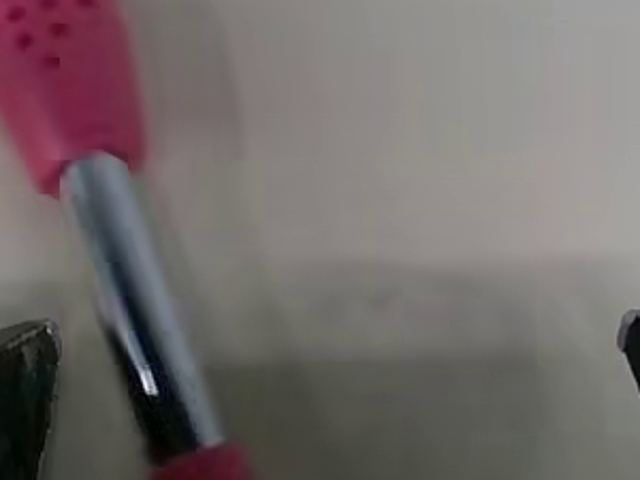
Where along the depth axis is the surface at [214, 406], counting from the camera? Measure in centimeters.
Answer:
That's 10.2 centimeters.
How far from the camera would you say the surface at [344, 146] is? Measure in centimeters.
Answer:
About 12.2 centimeters.
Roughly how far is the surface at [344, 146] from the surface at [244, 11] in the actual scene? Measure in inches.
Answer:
The distance is about 1.1 inches.
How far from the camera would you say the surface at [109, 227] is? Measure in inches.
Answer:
4.2 inches.
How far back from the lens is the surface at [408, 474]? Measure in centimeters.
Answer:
10.3 centimeters, roughly.
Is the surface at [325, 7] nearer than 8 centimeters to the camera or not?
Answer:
no
